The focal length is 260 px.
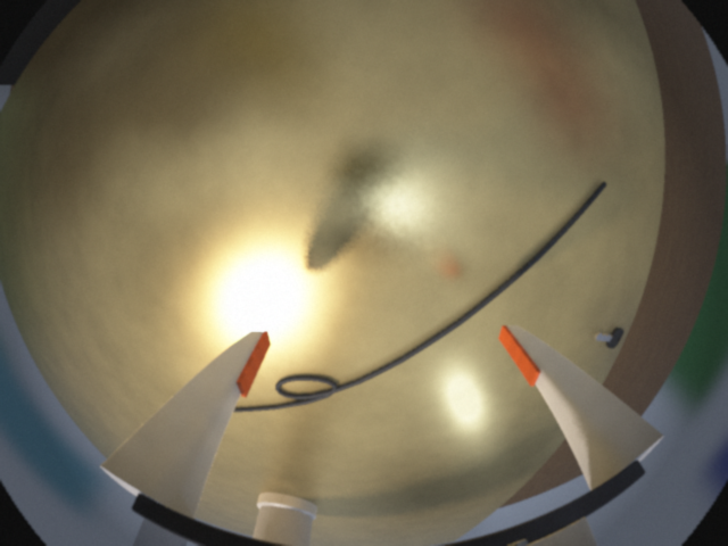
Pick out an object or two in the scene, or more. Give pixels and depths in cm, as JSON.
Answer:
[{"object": "key", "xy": [611, 337], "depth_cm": 15.5}]

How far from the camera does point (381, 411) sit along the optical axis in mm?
177

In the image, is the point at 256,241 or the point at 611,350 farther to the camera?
the point at 611,350

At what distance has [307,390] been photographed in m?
0.169

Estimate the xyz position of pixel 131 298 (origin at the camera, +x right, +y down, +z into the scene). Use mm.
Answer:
(-181, 20, 145)

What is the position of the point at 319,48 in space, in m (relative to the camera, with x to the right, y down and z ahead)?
(-0.022, -0.111, 0.093)

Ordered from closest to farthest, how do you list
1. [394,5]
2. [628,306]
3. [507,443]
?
[394,5]
[628,306]
[507,443]

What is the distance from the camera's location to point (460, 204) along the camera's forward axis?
0.402 ft

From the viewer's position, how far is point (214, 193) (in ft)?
0.394

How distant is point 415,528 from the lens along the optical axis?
33.7 centimetres

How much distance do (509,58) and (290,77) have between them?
0.382ft

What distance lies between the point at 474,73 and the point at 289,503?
1.538 feet

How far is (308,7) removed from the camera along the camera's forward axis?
8.3 cm

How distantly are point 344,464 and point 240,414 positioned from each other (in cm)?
11.5

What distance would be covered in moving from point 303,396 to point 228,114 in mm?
183

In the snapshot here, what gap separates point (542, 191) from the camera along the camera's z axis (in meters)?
0.118

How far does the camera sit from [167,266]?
0.135 metres

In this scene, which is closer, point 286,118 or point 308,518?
point 286,118
